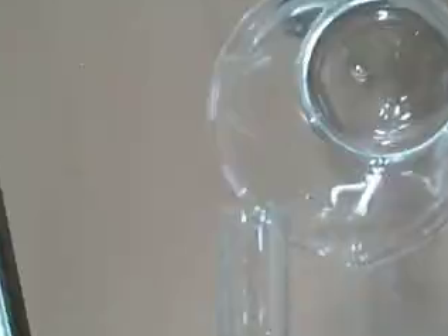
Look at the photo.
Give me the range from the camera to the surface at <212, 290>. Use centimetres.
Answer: 29.8 cm
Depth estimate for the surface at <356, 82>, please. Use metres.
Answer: 0.225 m
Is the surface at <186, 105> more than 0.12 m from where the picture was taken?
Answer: yes
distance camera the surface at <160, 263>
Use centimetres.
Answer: 30.5 cm
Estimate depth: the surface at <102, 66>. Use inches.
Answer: 11.1 in
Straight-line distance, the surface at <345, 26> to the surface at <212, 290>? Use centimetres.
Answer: 18.0 cm
